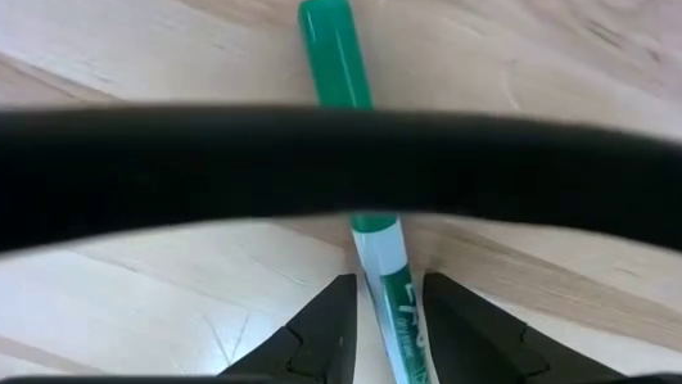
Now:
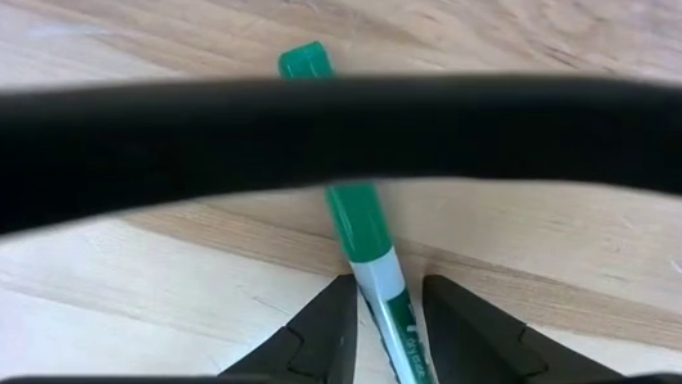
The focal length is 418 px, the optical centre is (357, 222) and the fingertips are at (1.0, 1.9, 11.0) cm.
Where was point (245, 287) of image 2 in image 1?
[246, 244]
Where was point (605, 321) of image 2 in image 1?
[612, 316]
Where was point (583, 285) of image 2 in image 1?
[594, 277]
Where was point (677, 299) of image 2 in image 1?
out of view
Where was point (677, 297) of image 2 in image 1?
out of view
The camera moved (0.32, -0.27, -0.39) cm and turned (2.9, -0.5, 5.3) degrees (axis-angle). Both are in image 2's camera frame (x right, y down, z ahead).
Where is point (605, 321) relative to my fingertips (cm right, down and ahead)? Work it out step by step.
Match in image 1: (612, 316)
Lens distortion: small
With the camera's turn undone = (612, 316) rotated by (-2.9, 0.5, -5.3) degrees = (629, 314)
Disparity in x = 629 - 605 = 24 px
Pixels from centre = 629 - 357 = 272 px
Depth = (focal length * move right - pixels from centre * move ahead) / disparity = (418 * 0.32 - 272 * (-0.39)) / 24 = (133.76 - (-106.08)) / 24 = 239.84 / 24 = 10.0 cm
Right of the camera = (x - centre x) * depth / focal length = (605 - 357) * 10.0 / 418 = 5.9 cm
Down from the camera = (y - centre y) * depth / focal length = (321 - 222) * 10.0 / 418 = 2.4 cm
From the fingertips = (right, down, depth) - fingertips = (5.9, 2.4, 10.0) - (1.0, 1.9, 11.0) = (4.9, 0.5, -1.0) cm
If I closed now, would that point be between the fingertips? no
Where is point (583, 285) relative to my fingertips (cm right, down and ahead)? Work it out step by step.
Match in image 1: (594, 277)
Lens distortion: small
With the camera's turn undone = (594, 277) rotated by (-2.9, 0.5, -5.3) degrees = (606, 276)
Disparity in x = 606 - 583 = 23 px
Pixels from centre = 606 - 357 = 249 px
Depth = (focal length * move right - pixels from centre * move ahead) / disparity = (418 * 0.32 - 249 * (-0.39)) / 23 = (133.76 - (-97.11)) / 23 = 230.87 / 23 = 10.0 cm
Right of the camera = (x - centre x) * depth / focal length = (583 - 357) * 10.0 / 418 = 5.4 cm
Down from the camera = (y - centre y) * depth / focal length = (285 - 222) * 10.0 / 418 = 1.5 cm
From the fingertips = (right, down, depth) - fingertips = (5.4, 1.5, 10.0) - (1.0, 1.9, 11.0) = (4.4, -0.4, -1.0) cm
If I closed now, would that point be between the fingertips? maybe
